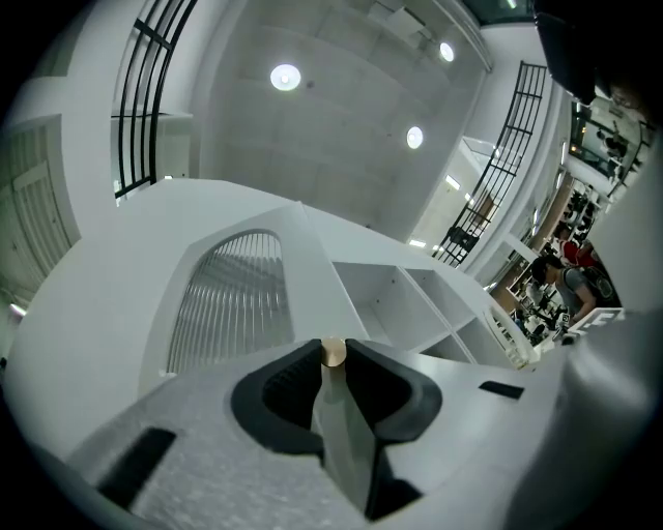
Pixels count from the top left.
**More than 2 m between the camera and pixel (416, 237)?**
yes

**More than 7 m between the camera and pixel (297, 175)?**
no

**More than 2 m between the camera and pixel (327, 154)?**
yes

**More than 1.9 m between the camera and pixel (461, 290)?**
no

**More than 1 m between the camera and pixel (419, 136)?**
yes

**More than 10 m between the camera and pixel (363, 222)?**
no

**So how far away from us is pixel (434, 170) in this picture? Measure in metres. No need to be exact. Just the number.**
3.8

